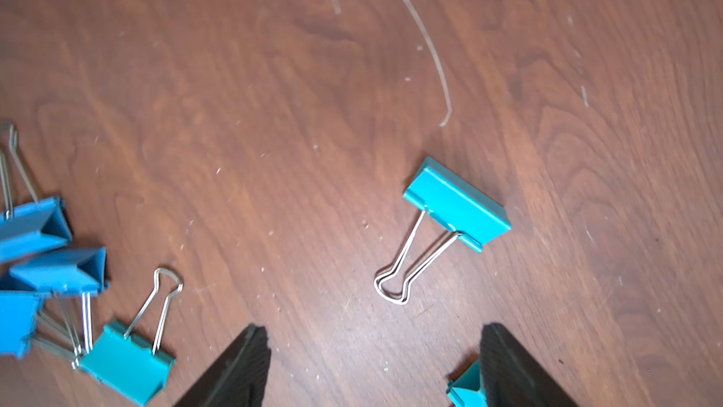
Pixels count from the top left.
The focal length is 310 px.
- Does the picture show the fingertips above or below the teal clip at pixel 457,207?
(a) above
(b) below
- b
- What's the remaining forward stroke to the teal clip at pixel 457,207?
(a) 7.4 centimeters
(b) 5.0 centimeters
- a
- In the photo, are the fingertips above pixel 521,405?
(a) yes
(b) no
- a
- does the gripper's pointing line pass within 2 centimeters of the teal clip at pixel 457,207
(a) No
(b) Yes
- a
